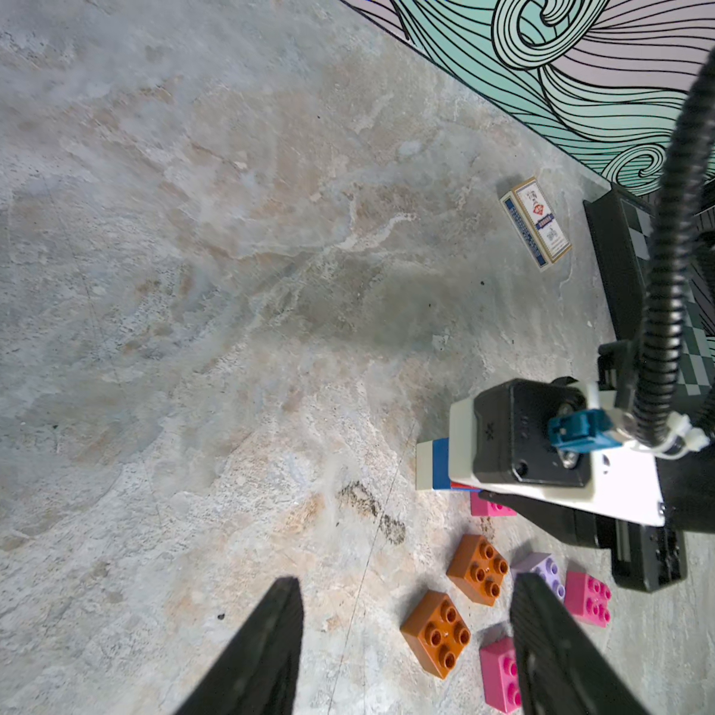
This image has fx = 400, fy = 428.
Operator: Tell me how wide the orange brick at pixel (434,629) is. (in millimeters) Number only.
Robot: 35
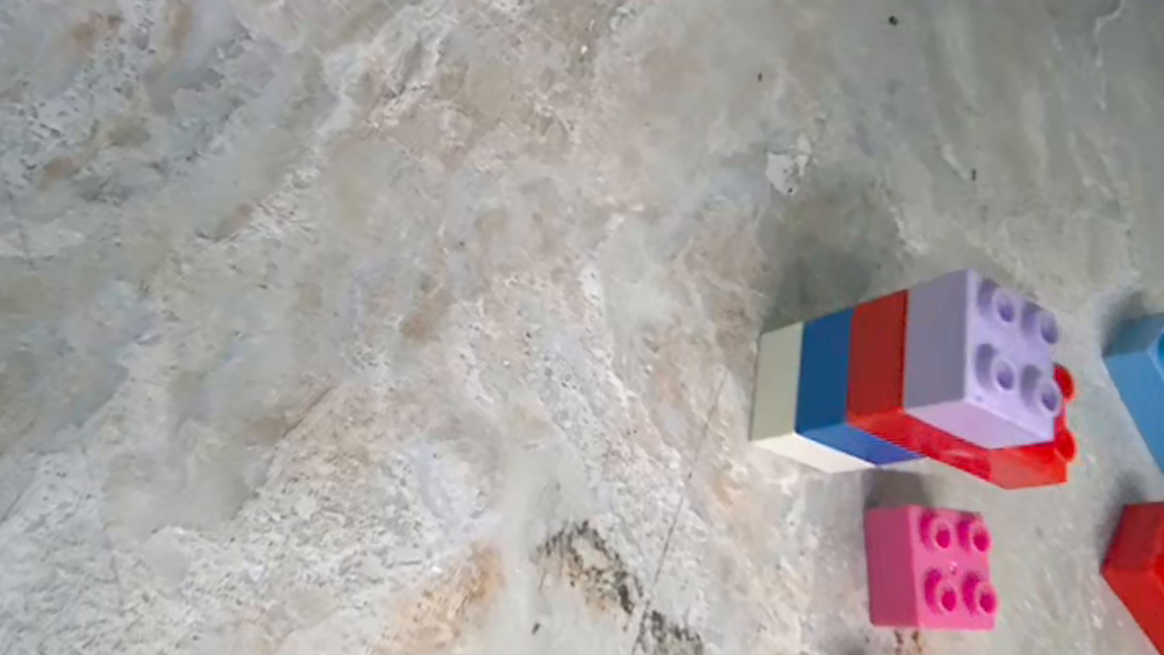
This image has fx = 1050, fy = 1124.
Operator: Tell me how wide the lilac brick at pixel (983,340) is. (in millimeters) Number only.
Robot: 38
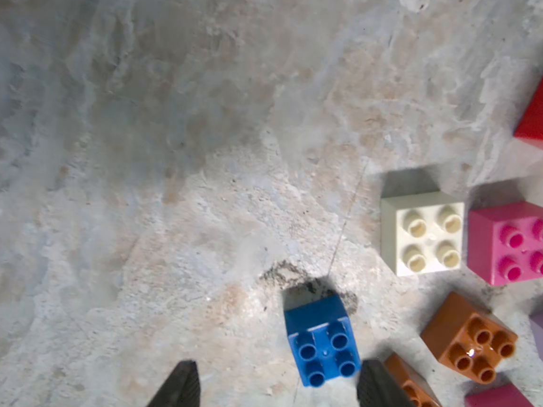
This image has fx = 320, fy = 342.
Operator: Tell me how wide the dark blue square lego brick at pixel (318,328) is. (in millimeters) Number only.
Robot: 31
